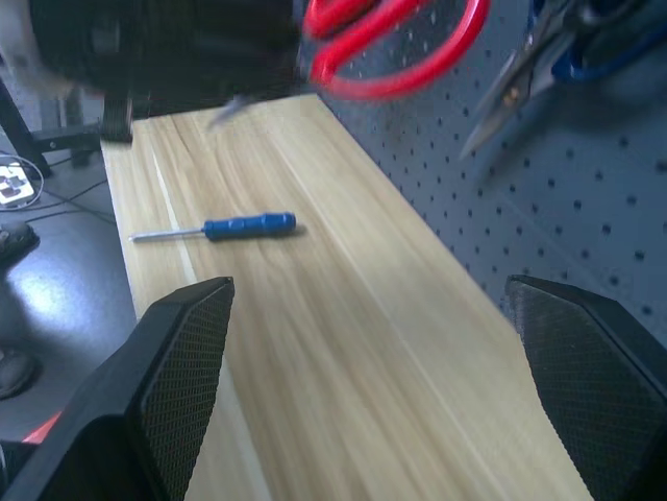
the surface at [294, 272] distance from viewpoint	37.3 centimetres
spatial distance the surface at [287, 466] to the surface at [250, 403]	4.9 centimetres
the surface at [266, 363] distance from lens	30.9 centimetres
